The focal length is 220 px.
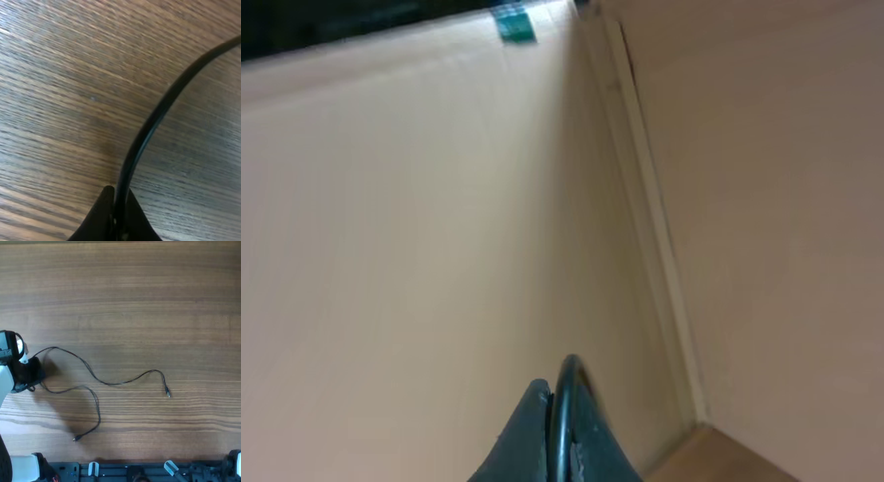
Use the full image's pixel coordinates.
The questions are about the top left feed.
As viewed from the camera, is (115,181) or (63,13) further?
(115,181)

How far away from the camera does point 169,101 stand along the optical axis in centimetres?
10.0

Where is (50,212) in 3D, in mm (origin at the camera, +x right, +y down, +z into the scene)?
(-34, 45, 105)

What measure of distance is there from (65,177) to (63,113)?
3.1cm

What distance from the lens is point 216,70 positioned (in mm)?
101

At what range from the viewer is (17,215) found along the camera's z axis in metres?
0.103

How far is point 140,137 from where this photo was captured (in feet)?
0.331

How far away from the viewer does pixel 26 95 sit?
9.0 centimetres

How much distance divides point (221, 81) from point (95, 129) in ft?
0.208

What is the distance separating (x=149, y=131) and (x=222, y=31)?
5.6 cm

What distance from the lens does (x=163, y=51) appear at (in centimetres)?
9.5

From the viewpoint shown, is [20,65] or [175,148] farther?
[175,148]

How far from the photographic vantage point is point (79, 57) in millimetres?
90

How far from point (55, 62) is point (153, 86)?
0.043m

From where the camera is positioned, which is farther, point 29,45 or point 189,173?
point 189,173

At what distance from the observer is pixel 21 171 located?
0.098 metres

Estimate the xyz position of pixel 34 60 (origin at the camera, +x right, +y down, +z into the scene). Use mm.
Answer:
(-35, -24, 87)

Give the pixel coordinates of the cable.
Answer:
[153, 119]
